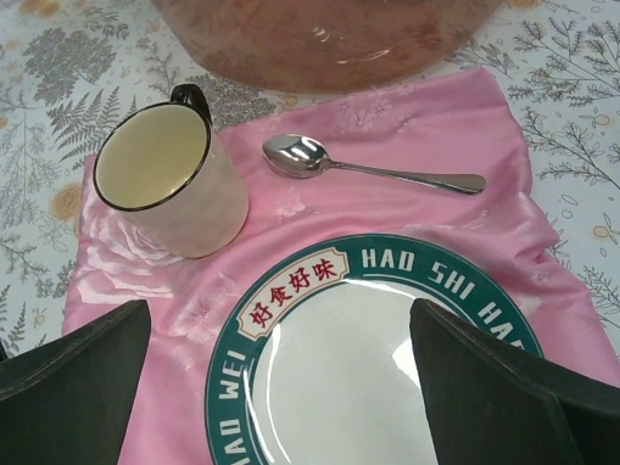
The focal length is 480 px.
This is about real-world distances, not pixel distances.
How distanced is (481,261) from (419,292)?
4.3 cm

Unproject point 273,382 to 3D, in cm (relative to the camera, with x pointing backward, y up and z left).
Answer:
(-30.5, -9.7, 2.4)

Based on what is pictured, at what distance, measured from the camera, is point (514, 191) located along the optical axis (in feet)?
1.012

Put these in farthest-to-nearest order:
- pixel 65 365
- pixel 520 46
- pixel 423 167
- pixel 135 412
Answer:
pixel 520 46, pixel 423 167, pixel 135 412, pixel 65 365

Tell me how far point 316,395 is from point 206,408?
69mm

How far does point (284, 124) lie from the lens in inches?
15.39

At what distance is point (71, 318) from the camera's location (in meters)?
0.342

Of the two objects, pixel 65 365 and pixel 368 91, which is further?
pixel 368 91

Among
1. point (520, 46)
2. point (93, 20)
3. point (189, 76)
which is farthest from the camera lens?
point (93, 20)

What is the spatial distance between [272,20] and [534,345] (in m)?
0.268

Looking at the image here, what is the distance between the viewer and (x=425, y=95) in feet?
1.201

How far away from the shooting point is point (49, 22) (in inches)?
23.28

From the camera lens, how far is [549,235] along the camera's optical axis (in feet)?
0.951

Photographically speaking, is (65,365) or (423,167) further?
(423,167)

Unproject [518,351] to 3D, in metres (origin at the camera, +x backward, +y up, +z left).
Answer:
(-0.102, -0.025, -0.044)

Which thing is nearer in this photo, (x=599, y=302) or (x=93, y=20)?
(x=599, y=302)

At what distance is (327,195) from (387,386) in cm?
14.9

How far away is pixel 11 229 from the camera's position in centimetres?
43.9

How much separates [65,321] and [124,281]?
0.168 feet

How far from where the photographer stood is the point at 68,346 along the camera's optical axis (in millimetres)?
98

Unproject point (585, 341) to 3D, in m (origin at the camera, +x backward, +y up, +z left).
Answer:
(-0.271, -0.061, -0.153)

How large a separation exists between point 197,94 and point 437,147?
186mm

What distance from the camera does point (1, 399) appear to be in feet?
0.228
